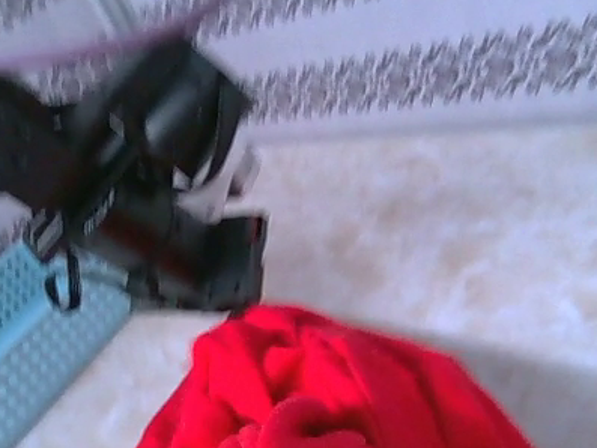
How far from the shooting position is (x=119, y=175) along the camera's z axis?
30.1 cm

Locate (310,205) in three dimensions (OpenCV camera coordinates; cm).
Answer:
(1.3, -2.1, 70.8)

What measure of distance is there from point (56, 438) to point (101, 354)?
10.9 cm

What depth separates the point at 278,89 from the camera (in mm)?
828

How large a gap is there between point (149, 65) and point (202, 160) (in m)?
0.055

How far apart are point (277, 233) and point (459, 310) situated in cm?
26.4

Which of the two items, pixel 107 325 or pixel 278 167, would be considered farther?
pixel 278 167

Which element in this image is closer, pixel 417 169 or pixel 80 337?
pixel 80 337

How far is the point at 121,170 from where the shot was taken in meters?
0.300

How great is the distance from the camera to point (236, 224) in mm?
392

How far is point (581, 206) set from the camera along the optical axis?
0.526 metres

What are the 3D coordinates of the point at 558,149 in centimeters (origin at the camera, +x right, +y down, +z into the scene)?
(25.5, -7.2, 60.8)

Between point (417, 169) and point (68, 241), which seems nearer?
point (68, 241)

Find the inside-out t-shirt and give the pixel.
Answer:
[423,427]

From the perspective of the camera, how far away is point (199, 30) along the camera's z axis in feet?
2.746

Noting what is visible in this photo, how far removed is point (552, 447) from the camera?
359mm

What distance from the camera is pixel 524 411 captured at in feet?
1.265

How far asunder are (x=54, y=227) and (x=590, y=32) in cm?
51.8
